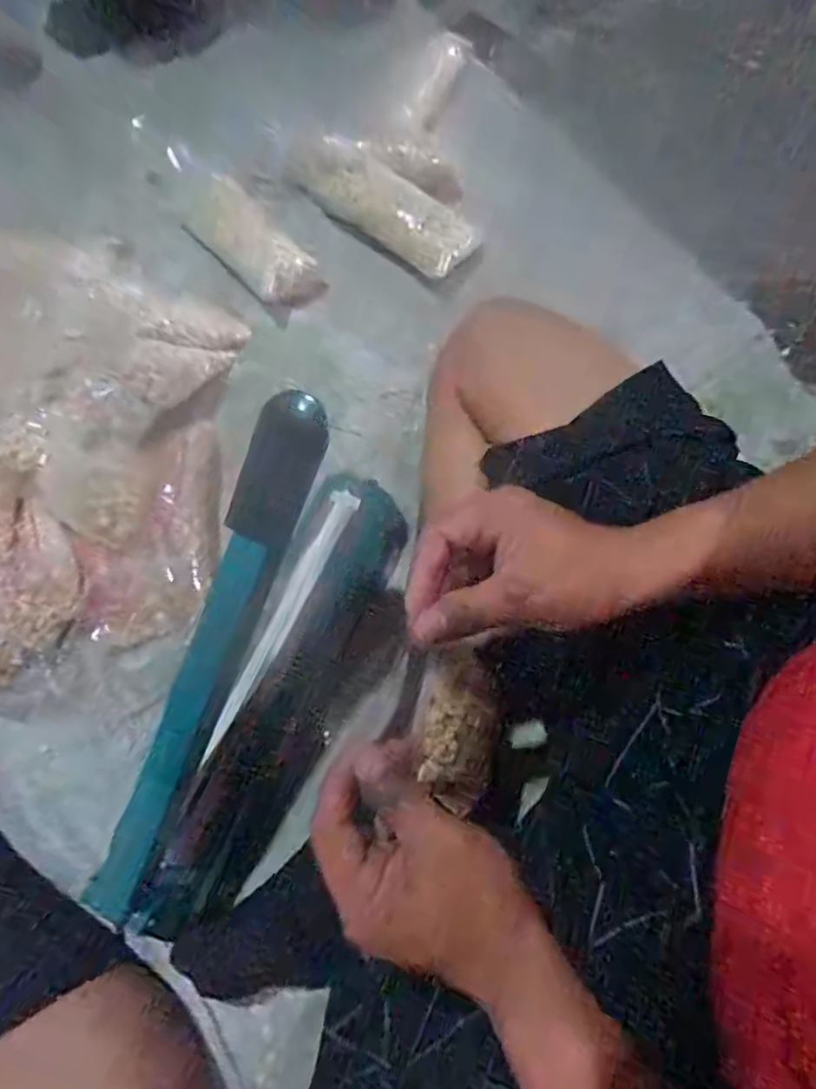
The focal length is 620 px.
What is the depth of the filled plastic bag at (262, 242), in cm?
71.3
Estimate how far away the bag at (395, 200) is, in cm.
73.5
